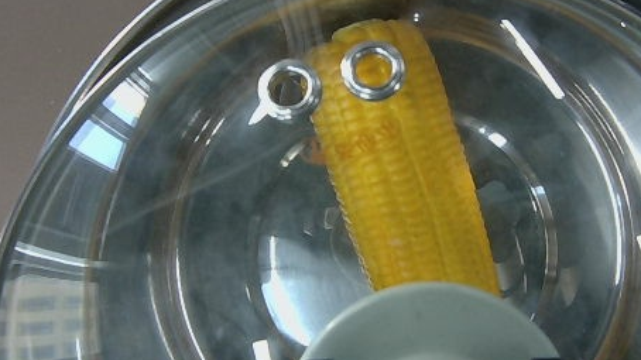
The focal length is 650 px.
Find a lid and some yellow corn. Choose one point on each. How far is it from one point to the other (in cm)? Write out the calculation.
Lid: pixel (177, 256), depth ≈ 24.4 cm
Yellow corn: pixel (394, 154), depth ≈ 22.2 cm
Gap in the image plane ≈ 8.9 cm
Depth gap = 24.4 - 22.2 = 2.2 cm
Straight-line distance = sqrt(gap in the image plane^2 + depth gap^2) = sqrt(8.9^2 + 2.2^2) = 9.2 cm
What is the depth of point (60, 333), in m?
0.19
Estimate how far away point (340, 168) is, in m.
0.23
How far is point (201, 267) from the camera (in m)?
0.26
